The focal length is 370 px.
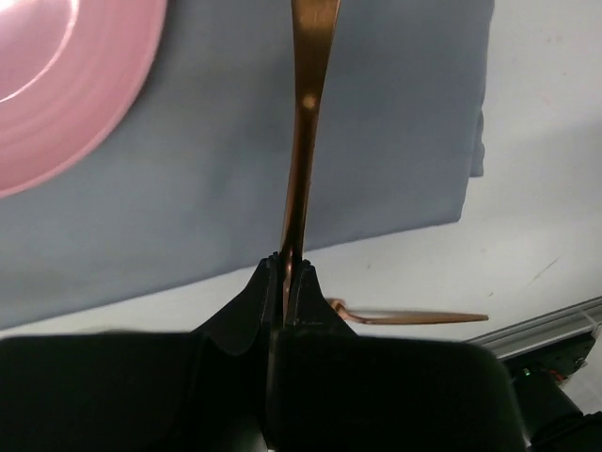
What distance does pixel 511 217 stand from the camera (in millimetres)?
280

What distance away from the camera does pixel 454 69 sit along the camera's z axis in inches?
7.06

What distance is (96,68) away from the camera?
14.2cm

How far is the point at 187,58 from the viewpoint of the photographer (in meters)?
0.152

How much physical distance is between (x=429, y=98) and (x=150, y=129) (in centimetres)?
13.5

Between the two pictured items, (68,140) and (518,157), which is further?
(518,157)

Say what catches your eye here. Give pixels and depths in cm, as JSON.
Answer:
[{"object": "copper knife", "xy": [307, 122], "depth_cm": 10.5}]

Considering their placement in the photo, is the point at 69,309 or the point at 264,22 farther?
the point at 69,309

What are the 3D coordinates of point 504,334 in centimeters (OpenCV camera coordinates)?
(21.1, 10.9, 38.0)

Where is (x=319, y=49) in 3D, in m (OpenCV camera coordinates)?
(0.004, -0.044, 0.090)

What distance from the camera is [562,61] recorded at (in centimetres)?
21.3

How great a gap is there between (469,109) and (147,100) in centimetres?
15.9

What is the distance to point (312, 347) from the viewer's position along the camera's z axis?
34mm

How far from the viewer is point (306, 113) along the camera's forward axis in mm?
103

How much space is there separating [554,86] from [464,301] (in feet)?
0.605

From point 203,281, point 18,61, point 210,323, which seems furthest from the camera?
point 203,281

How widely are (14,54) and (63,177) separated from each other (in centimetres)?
5.1

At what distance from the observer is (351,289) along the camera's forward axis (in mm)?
277
